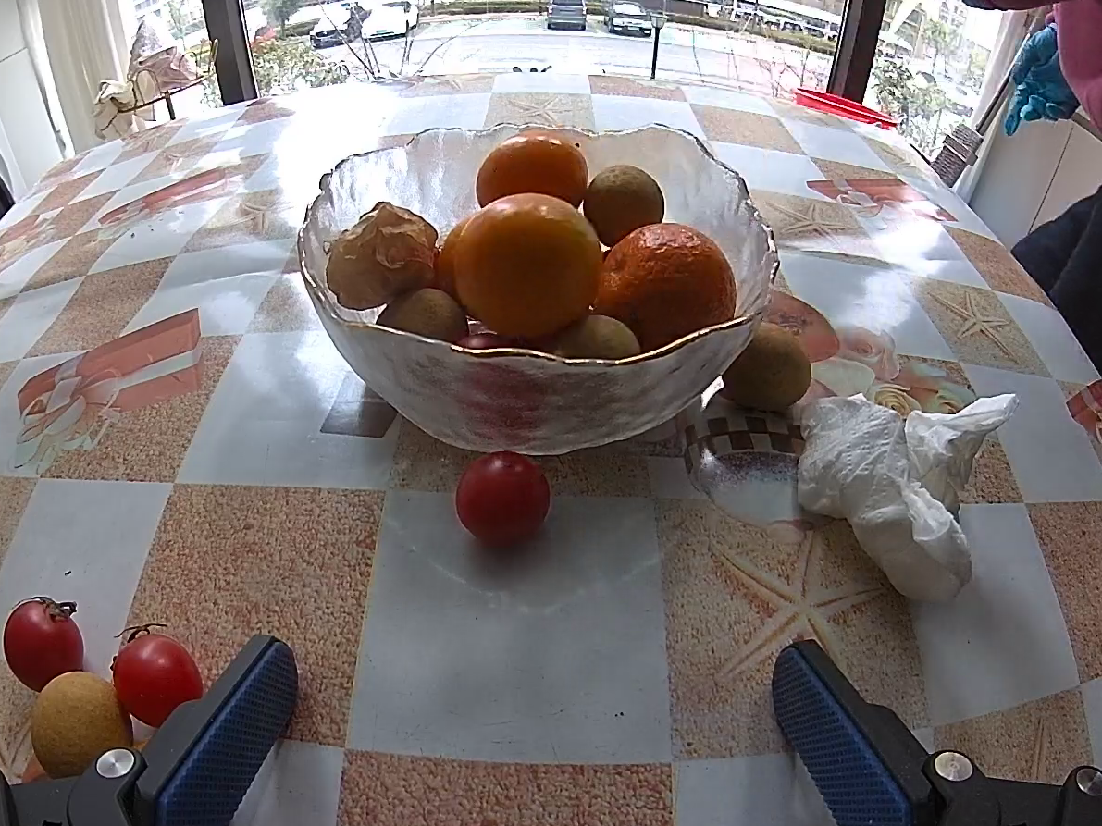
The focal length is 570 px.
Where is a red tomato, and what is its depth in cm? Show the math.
Location: (503, 496)
Edges: (503, 451), (503, 548)
Apparent size = 548 − 451 = 97 px
True size ≈ 2.1 cm
Distance = focal length × true size ÷ apparent size = 570 × 2.1 ÷ 97 = 12.3 cm
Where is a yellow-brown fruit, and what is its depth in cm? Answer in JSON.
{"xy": [80, 721], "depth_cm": 8.0}
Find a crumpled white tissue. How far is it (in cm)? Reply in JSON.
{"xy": [892, 488], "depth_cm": 10.8}
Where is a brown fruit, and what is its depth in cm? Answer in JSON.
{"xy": [769, 365], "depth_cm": 14.3}
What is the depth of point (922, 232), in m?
0.232
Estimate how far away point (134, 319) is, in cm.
18.8
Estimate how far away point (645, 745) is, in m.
0.104
